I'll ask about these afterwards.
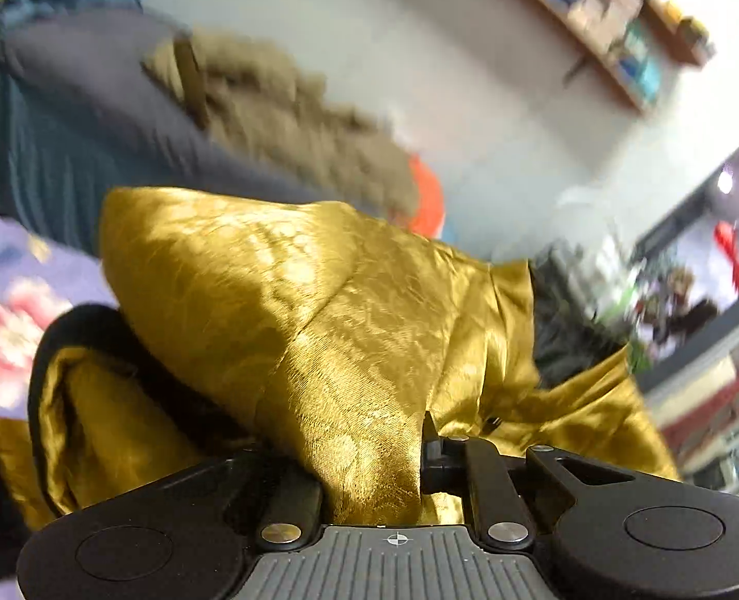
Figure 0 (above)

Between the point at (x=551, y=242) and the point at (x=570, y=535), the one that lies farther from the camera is the point at (x=551, y=242).
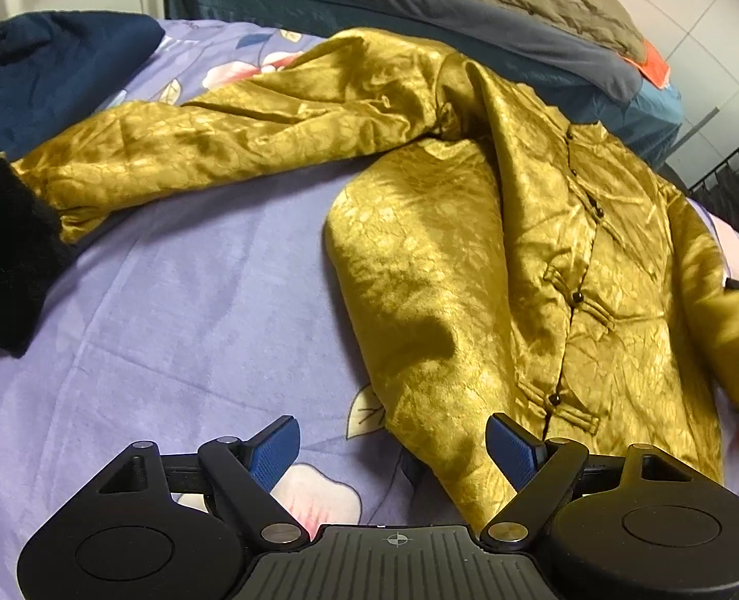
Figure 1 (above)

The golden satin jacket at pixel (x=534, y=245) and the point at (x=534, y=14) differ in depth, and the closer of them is the golden satin jacket at pixel (x=534, y=245).
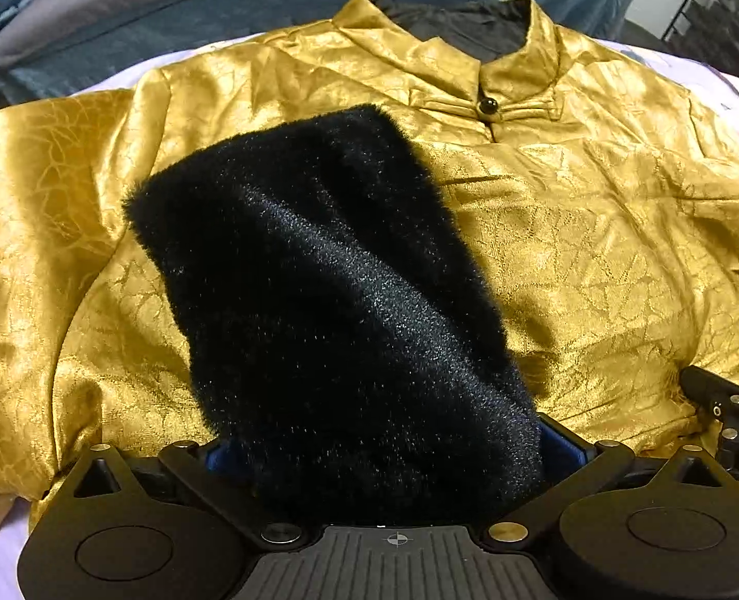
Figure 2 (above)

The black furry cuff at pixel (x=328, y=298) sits 73 mm from the camera.
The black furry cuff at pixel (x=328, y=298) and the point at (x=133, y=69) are 308 mm apart.
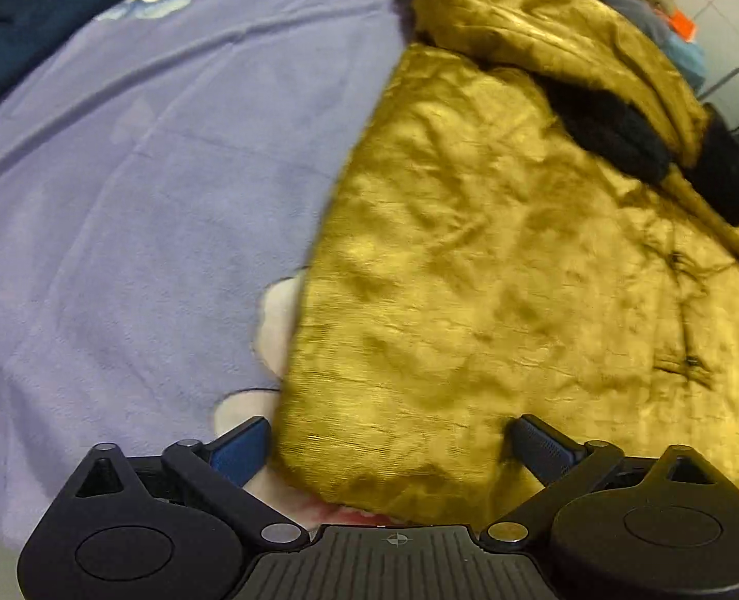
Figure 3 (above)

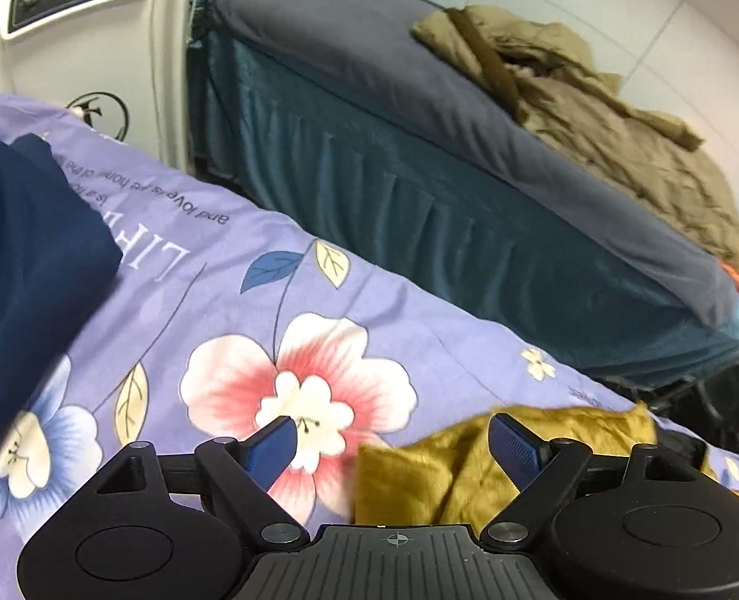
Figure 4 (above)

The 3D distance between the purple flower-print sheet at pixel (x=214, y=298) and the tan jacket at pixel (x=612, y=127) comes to 652 mm.
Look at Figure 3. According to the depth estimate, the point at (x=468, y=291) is 163 mm from the camera.
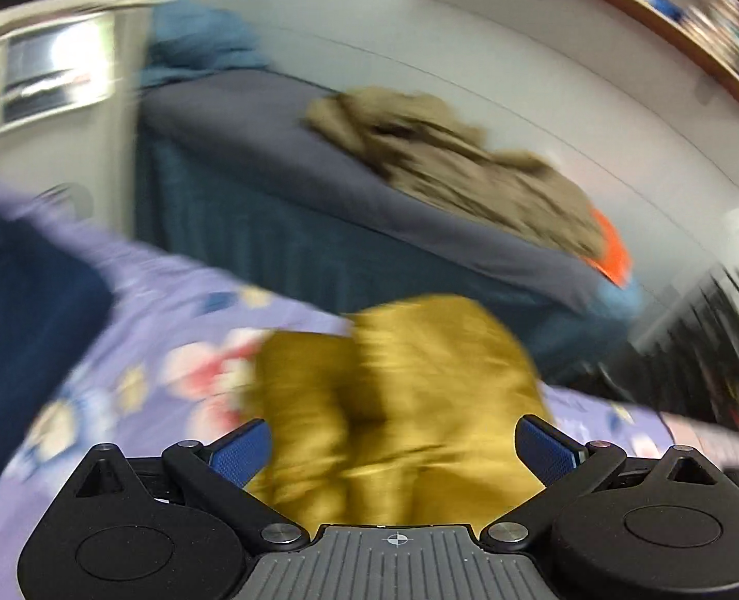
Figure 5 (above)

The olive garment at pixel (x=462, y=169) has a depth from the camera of 794 mm.
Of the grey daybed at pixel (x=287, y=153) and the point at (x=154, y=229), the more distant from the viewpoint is the point at (x=154, y=229).
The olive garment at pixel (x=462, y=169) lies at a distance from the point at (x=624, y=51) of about 841 mm.
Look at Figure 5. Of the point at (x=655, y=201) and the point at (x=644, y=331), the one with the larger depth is the point at (x=644, y=331).
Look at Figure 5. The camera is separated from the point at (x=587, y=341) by 795 mm.
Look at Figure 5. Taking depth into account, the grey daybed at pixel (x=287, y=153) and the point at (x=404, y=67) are 714 mm apart.
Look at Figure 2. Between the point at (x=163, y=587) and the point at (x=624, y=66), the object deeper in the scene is the point at (x=624, y=66).
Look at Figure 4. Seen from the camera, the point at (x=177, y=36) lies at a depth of 431 mm.
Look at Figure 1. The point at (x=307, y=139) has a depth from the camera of 265 mm.
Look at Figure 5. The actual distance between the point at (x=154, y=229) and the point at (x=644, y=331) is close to 1856 mm.
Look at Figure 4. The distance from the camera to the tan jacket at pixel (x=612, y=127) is 516 mm.
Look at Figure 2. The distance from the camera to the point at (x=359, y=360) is 72 mm.
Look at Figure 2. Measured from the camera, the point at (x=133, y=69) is 228 mm away.
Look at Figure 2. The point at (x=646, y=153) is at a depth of 143 mm.
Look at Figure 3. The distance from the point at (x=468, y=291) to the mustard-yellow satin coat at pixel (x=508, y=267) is 28 mm.
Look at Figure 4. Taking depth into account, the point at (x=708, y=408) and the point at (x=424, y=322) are 957 mm apart.
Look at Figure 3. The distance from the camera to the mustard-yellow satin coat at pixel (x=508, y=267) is 173 mm.
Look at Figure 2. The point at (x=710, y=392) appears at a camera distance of 96 mm.
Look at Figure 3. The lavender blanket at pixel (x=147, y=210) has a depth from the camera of 158 mm.
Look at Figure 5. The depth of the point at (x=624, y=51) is 866 mm.
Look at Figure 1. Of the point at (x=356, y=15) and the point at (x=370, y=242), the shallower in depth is the point at (x=370, y=242).
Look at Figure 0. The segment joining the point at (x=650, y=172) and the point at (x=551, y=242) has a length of 536 mm.
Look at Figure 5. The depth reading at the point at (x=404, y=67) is 1226 mm.
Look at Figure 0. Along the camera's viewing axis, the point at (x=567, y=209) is 1348 mm out.
